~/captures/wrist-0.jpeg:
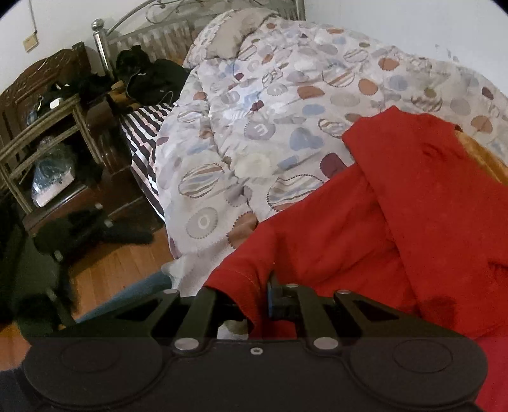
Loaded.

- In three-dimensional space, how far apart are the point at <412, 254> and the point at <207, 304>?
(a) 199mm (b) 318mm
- a
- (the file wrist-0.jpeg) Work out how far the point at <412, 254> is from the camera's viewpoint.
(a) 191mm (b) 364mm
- a
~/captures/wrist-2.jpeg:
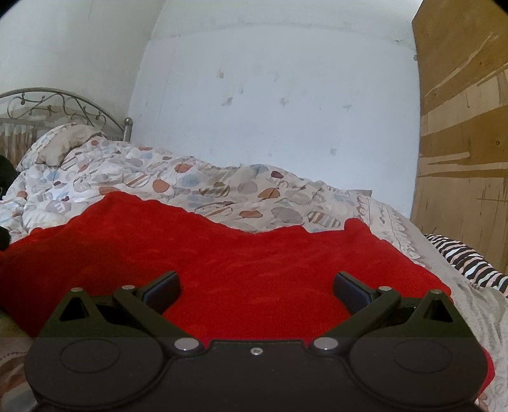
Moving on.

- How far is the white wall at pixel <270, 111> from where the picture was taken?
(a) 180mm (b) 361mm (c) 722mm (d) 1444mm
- d
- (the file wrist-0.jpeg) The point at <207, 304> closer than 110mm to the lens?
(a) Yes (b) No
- a
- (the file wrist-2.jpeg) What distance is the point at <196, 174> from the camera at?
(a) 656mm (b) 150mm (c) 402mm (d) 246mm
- a
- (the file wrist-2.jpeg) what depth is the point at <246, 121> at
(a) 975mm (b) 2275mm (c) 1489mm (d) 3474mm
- c
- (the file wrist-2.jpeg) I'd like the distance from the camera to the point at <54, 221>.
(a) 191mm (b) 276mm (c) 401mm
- b
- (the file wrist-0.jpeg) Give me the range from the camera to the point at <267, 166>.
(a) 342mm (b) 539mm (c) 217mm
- a
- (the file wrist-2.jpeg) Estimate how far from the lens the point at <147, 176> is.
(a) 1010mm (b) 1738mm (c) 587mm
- c
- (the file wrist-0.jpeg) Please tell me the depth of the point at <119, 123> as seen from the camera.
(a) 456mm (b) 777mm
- b
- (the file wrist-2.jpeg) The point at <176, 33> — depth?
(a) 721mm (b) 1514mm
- b
